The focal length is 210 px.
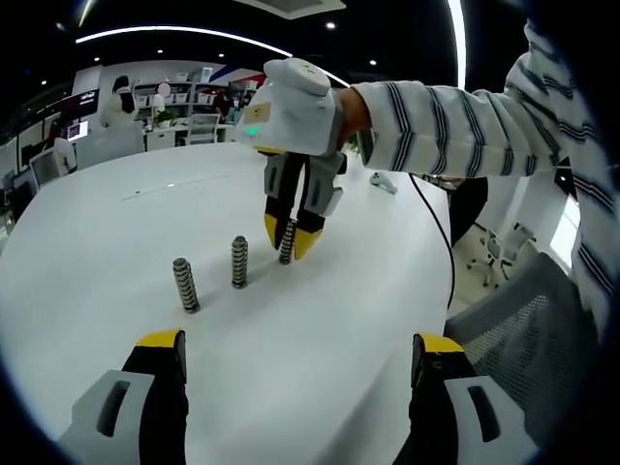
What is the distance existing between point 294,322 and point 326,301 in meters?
0.047

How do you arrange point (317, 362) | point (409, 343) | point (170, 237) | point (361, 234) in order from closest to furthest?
point (317, 362) → point (409, 343) → point (170, 237) → point (361, 234)

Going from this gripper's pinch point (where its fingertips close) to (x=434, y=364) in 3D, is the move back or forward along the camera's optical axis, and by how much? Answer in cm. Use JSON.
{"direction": "back", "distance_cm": 5.1}

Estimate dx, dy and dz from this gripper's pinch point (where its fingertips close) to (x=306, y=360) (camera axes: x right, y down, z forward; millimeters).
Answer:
(-2, 42, 38)

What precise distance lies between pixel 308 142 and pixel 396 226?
37.8cm

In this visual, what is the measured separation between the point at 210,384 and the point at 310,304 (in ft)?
0.420

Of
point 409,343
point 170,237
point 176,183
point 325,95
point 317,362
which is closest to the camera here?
point 325,95

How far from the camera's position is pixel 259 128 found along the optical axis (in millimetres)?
123

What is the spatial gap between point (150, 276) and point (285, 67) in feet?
0.786

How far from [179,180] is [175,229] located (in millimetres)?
249

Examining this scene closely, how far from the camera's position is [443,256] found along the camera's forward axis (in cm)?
37.3

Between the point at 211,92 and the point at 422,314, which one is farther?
the point at 211,92

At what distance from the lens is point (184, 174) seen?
0.477 metres

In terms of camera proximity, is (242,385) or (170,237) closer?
(242,385)

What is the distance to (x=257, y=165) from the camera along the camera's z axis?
2.189ft

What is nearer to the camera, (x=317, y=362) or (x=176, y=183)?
(x=317, y=362)

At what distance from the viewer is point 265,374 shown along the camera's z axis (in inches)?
5.34

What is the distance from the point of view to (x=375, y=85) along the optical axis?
0.149m

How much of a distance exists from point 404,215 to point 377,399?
507 mm

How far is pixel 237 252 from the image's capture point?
0.601ft

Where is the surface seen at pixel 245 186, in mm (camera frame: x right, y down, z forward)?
(-142, -133, 466)

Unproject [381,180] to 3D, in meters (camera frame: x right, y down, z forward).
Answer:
(0.300, -0.240, 0.740)

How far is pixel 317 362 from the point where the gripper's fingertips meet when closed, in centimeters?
5.9

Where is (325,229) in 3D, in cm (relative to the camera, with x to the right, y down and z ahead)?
(3.6, -2.2, 35.7)

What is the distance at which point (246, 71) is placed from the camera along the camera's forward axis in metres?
4.299

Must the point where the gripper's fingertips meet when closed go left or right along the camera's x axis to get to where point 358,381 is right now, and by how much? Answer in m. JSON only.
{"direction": "right", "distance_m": 0.043}

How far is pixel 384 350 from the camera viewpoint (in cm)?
17.2
